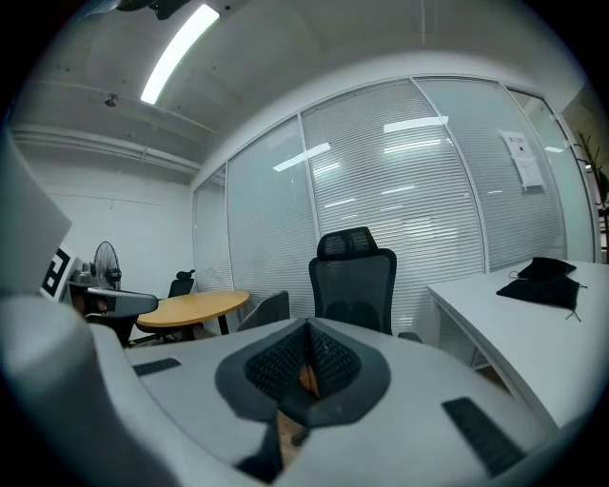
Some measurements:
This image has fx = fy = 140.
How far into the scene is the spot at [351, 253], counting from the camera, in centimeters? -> around 83.7 cm
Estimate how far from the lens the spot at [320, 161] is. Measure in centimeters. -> around 105.4 cm
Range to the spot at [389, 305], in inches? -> around 25.8 in
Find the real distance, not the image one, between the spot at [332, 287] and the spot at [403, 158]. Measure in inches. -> around 38.6 in
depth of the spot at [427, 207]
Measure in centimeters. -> around 71.7 cm
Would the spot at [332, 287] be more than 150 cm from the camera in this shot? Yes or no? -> no
